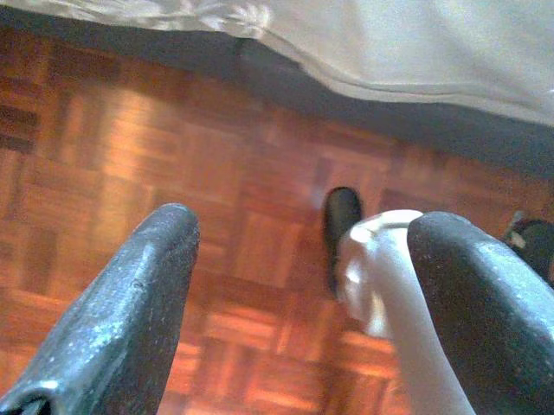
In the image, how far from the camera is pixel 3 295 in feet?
2.505

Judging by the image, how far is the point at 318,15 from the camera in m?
0.258

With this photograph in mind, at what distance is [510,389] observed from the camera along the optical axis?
6.1 centimetres

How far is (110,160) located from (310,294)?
0.490 m

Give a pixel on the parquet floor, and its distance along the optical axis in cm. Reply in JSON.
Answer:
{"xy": [131, 139], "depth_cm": 70.2}

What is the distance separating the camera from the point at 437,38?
25.1cm

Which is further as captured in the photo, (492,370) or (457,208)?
(457,208)

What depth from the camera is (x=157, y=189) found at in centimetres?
70.9

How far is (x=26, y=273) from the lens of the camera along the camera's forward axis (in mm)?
751

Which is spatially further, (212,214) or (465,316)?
(212,214)

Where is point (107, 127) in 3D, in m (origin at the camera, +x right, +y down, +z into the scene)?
(-0.344, -0.160, 0.706)

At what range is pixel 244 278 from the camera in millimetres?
715

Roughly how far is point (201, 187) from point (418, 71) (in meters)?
0.502

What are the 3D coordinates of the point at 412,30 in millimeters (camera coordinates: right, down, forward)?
(97, -127, 250)

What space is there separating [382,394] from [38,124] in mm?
905

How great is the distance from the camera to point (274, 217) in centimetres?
69.5

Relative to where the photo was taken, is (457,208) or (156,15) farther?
(457,208)

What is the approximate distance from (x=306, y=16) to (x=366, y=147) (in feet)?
1.420
